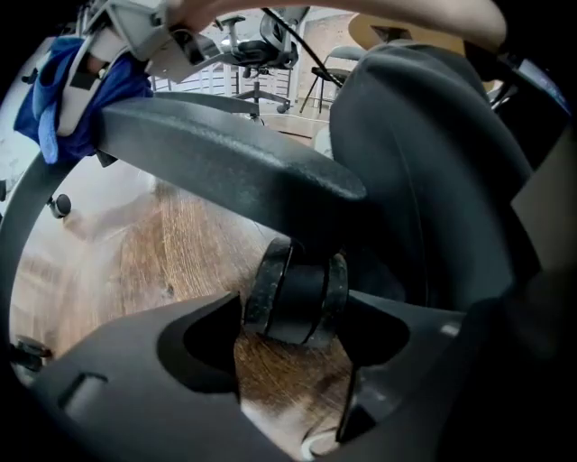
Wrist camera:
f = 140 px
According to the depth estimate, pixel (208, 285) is 99 mm from the camera.
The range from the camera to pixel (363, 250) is 122 mm.
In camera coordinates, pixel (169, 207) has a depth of 144 mm.
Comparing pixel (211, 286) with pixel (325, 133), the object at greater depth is pixel (325, 133).
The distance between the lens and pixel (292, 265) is 96 mm.
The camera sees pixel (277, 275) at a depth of 92 mm.
